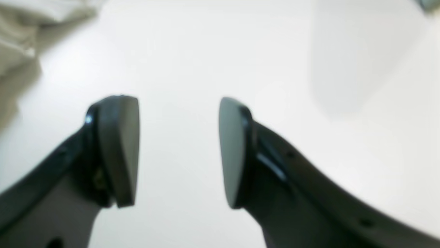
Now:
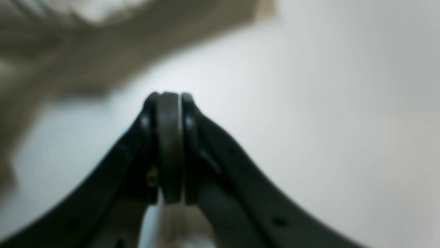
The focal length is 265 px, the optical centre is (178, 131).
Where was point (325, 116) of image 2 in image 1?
out of view
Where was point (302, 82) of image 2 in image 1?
out of view
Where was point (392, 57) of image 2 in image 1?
out of view
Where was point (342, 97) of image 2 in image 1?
out of view
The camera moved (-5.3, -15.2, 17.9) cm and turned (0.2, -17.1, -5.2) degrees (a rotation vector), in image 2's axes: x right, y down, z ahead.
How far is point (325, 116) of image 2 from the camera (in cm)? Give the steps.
Same point in image 1: out of view, so can't triangulate
Depth ~ 13.9 cm
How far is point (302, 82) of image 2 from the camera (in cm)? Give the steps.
Same point in image 1: out of view, so can't triangulate
Depth ~ 14.6 cm
